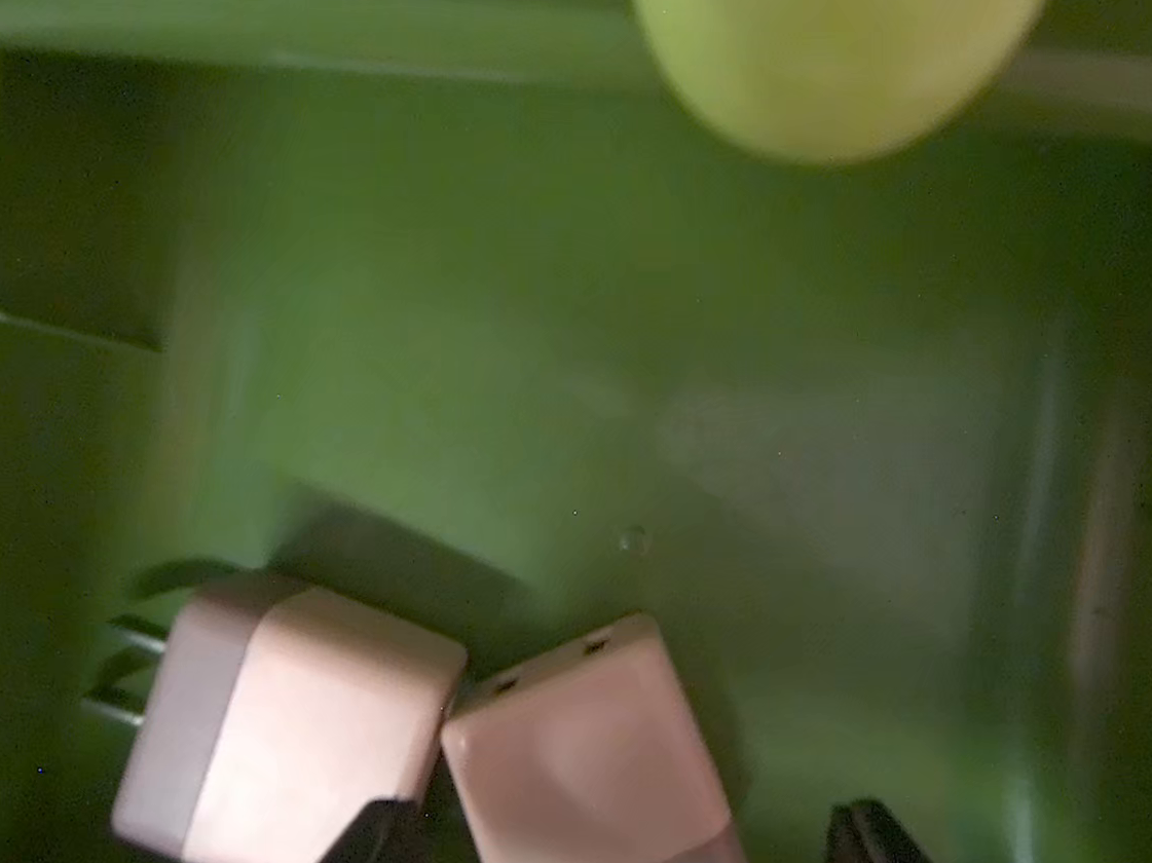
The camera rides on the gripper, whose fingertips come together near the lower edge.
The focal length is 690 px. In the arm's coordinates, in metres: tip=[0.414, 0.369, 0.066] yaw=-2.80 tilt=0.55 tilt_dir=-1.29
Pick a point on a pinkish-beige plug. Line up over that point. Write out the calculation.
Pinkish-beige plug: at (590, 774)
Going straight down, the gripper lands at: (644, 797)
Offset right in the image ~ -0.008 m
Offset up in the image ~ 0.003 m
Image right, in the arm's axes = (cos(yaw), sin(yaw)) = (cos(-2.80), sin(-2.80)) = (-0.942, -0.335)
Image up, in the arm's axes = (-sin(yaw), cos(yaw)) = (0.335, -0.942)
Move = offset right * image right + offset up * image up = -0.008 * (-0.942, -0.335) + 0.003 * (0.335, -0.942) = (0.009, 0.000) m
Target = tip + move = (0.414, 0.369) + (0.009, 0.000) = (0.423, 0.369) m
Distance to move = sqrt(0.009**2 + 0.000**2) = 0.009 m
Lined up before moving (within 0.02 m)? 0.009 < 0.02, so yes
